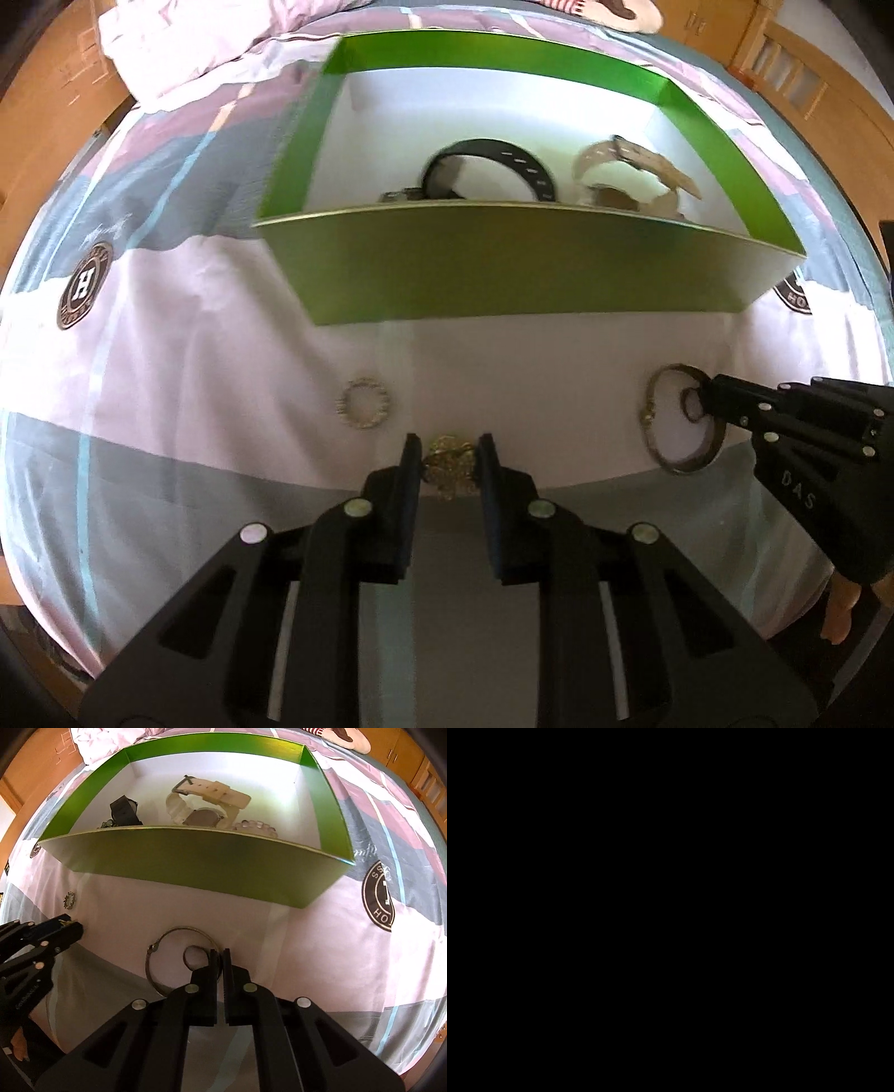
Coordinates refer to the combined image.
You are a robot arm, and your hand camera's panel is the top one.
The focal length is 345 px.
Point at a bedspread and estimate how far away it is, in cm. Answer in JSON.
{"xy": [167, 358], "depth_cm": 14.0}
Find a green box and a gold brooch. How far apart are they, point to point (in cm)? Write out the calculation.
Green box: at (532, 270), depth ~ 12.5 cm
Gold brooch: at (451, 465), depth ~ 12.5 cm
Offset in the image plane ~ 7.9 cm
Depth offset = 12.5 - 12.5 = 0.0 cm
Distance = sqrt(offset in the image plane**2 + depth offset**2) = sqrt(7.9**2 + 0.0**2) = 7.9 cm
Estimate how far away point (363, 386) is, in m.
0.14
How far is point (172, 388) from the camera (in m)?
0.14
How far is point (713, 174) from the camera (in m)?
0.17
